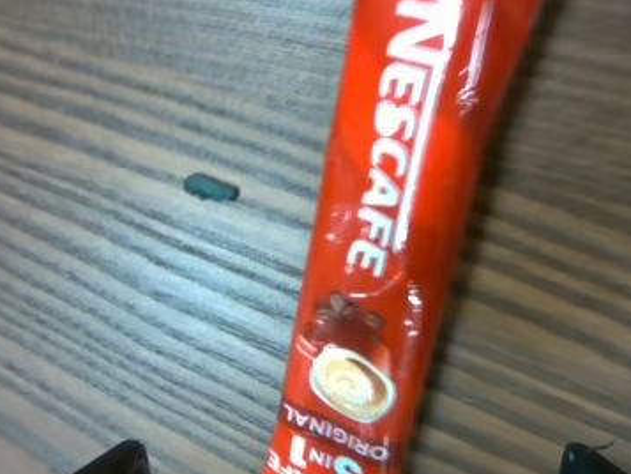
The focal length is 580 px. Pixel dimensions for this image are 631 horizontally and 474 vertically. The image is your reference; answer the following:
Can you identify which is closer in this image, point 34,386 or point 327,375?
point 327,375

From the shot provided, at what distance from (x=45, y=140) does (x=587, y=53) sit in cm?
12.0

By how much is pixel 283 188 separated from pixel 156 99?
3.4 cm

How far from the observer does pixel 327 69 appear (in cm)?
10.9

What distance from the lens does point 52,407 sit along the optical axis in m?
0.171

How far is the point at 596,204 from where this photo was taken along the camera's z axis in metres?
0.096

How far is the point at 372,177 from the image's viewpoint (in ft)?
0.329

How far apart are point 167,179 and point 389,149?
0.057 metres

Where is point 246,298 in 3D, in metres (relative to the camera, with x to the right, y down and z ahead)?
(-0.015, 0.014, 0.131)

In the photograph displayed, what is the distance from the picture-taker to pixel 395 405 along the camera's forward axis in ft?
0.369

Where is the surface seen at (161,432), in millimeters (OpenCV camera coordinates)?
(-41, 53, 156)

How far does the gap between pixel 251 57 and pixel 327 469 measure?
3.52 inches

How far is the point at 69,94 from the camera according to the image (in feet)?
0.444

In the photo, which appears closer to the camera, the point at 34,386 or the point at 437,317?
the point at 437,317

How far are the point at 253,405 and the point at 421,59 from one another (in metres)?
0.091

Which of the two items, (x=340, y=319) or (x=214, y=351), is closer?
(x=340, y=319)

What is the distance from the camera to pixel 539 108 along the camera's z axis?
0.096 meters

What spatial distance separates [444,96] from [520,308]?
43 millimetres

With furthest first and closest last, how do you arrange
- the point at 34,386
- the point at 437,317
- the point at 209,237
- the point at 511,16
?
the point at 34,386 → the point at 209,237 → the point at 437,317 → the point at 511,16

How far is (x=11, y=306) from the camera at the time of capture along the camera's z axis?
6.51 inches

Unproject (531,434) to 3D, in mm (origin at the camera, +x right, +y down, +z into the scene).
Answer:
(44, 40, 113)

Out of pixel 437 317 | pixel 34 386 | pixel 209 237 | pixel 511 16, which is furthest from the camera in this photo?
pixel 34 386

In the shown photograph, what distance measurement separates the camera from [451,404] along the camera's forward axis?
4.65 inches
